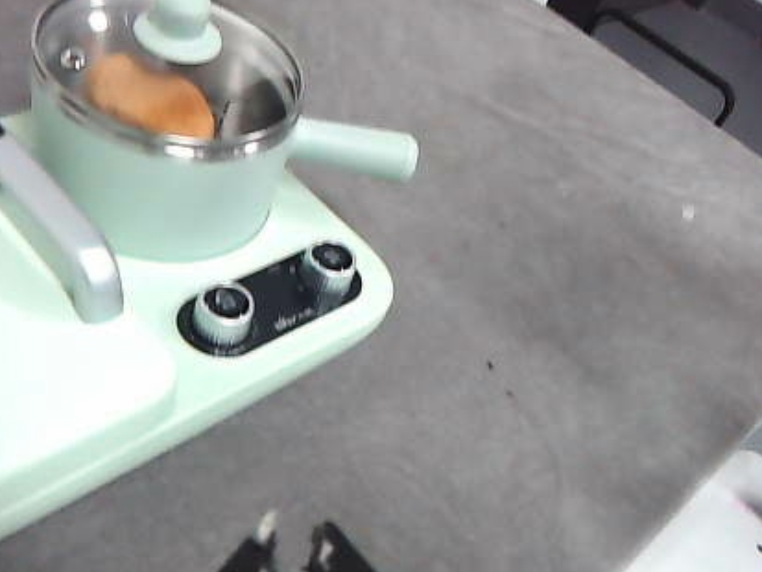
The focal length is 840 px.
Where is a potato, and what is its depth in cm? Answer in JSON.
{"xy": [155, 98], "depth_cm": 47.2}
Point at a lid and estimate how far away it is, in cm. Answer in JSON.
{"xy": [248, 83], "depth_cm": 50.2}
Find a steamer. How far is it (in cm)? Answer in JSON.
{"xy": [155, 192], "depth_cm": 46.1}
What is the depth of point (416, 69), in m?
0.843
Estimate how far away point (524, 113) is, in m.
0.839
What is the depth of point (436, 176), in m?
0.735
